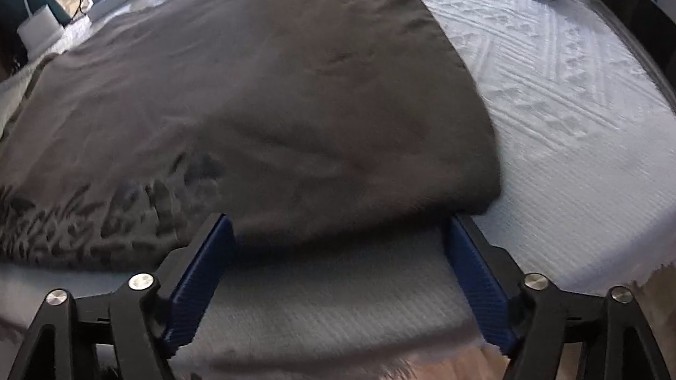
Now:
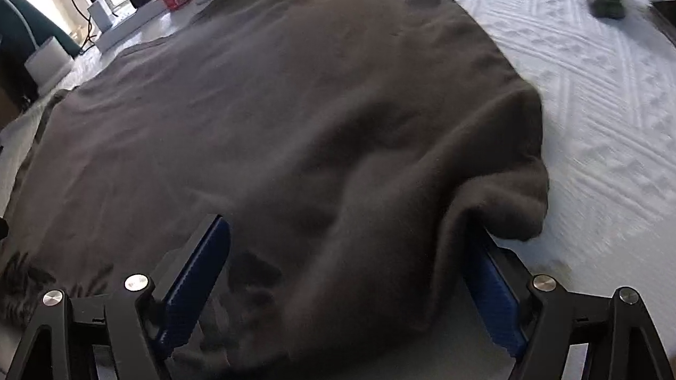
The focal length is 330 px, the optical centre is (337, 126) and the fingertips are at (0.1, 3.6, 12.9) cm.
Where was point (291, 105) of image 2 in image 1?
[252, 50]
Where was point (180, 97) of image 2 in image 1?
[162, 51]
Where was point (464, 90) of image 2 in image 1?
[394, 42]
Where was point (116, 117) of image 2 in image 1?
[104, 70]
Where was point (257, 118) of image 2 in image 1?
[224, 60]
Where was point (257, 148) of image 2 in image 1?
[222, 81]
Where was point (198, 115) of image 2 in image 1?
[176, 62]
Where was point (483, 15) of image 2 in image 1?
out of view
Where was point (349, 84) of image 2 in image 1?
[301, 35]
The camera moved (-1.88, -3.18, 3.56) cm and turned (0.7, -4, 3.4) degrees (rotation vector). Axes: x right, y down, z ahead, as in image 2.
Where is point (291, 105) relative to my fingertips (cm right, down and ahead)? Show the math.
Match in image 1: (252, 50)
Lens distortion: small
Corrected for the turn = (252, 50) rotated by (-0.7, 4, -3.4) degrees = (272, 60)
Shift in y = 60 − 105 = -45 px
Pixels from centre = 60 − 126 = -66 px
Depth = (focal length × move down − pixels from centre × move ahead) ÷ shift = (330 × (-3.18) − (-66) × 3.56) ÷ (-45) = (-1049.4 − (-234.96)) ÷ (-45) = -814.44 ÷ (-45) = 18.1 cm
Right of the camera = (x − centre x) × depth ÷ focal length = (291 − 337) × 18.1 ÷ 330 = -2.5 cm
Down from the camera = (y − centre y) × depth ÷ focal length = (105 − 126) × 18.1 ÷ 330 = -1.2 cm
From the fingertips = (right, down, depth) − fingertips = (-2.5, -1.2, 18.1) − (0.1, 3.6, 12.9) = (-2.6, -4.8, 5.2) cm
Would the fingertips close on that exact spot? no
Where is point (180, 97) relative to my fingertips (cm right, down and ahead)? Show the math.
Match in image 1: (162, 51)
Lens distortion: too large to triangulate
Depth by eye ≈ 23.1 cm
Right of the camera ≈ -11.9 cm
Down from the camera ≈ -2.2 cm
From the fingertips = (right, down, depth) − fingertips = (-11.9, -2.2, 23.1) − (0.1, 3.6, 12.9) = (-12.0, -5.8, 10.2) cm
Would the fingertips close on that exact spot? no
